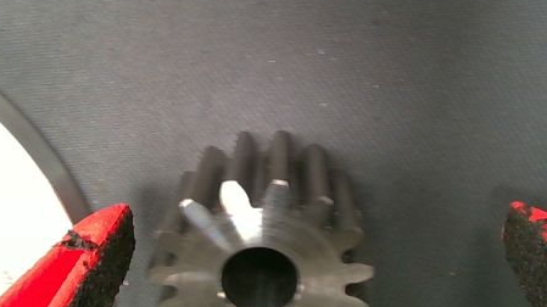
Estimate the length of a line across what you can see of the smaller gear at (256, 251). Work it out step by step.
Real size ≈ 3.9 cm
Endpoints: (151, 279), (358, 225)
Apparent size = √((358 − 151)² + (279 − 225)²) = 214 px
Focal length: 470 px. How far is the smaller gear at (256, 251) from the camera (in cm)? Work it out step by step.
Depth = focal length × real size ÷ apparent size = 470 × 3.9 ÷ 214 = 8.6 cm
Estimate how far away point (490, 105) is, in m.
0.103
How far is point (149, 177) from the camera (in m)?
0.108
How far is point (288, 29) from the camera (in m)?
0.100
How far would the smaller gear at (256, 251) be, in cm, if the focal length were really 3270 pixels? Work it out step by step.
Depth = focal length × real size ÷ apparent size = 3270 × 3.9 ÷ 214 = 59.6 cm
